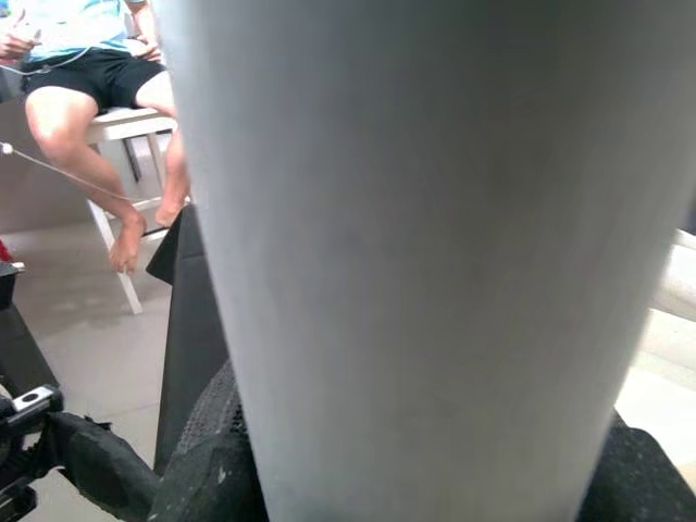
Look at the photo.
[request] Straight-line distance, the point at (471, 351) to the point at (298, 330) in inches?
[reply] 0.8 inches.
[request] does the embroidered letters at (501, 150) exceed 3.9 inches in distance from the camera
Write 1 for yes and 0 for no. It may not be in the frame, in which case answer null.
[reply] null
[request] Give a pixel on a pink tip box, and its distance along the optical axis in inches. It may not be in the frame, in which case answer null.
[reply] null
